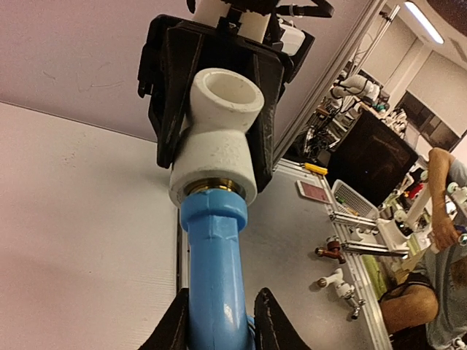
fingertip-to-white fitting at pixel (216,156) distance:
6 centimeters
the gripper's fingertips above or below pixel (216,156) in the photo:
below
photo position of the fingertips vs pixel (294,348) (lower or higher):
higher
